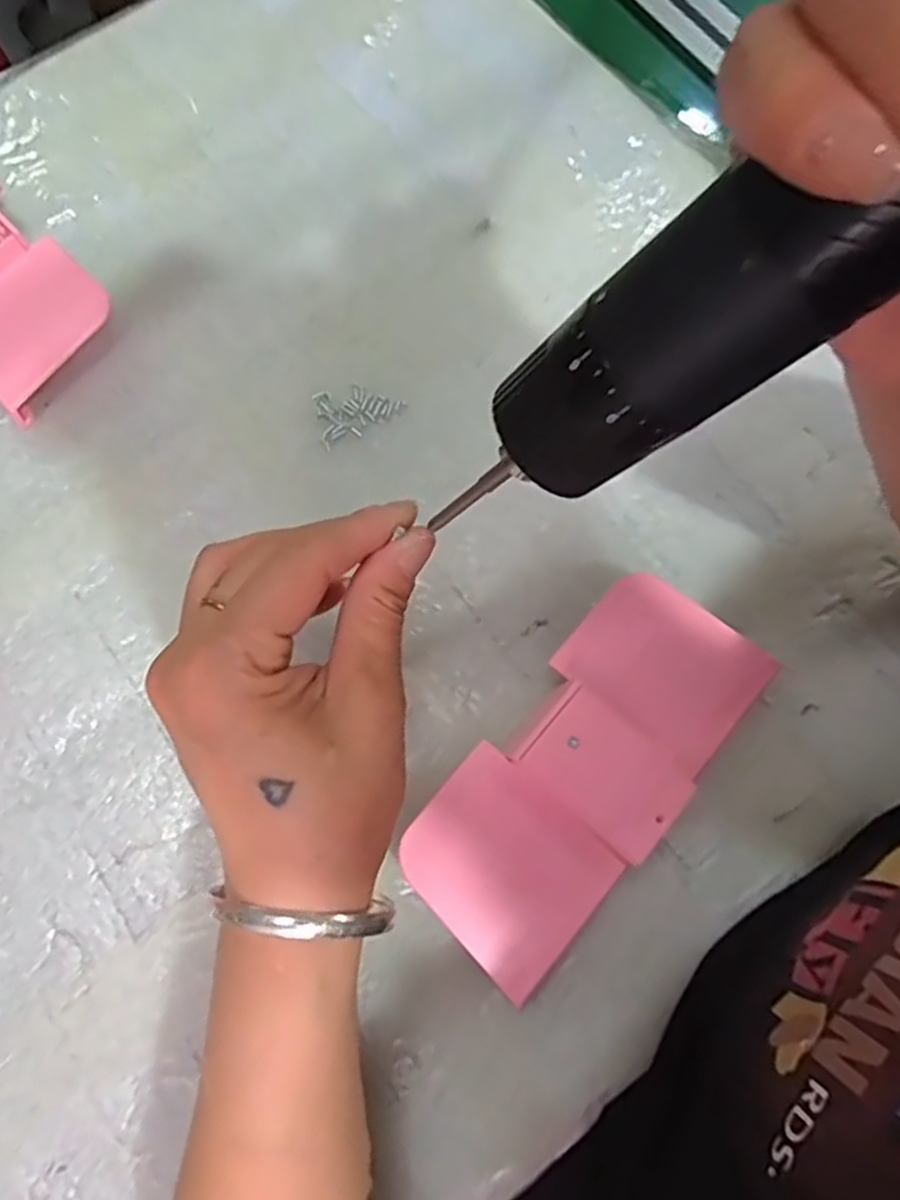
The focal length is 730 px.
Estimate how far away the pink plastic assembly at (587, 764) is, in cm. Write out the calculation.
Endpoints: (717, 618), (453, 937)
True span ≈ 16.5 cm
Span in pixels = √((717 - 453)² + (937 - 618)²) = 414 px
Distance = focal length · true span / span in pixels = 730 · 16.5 / 414 = 29.1 cm
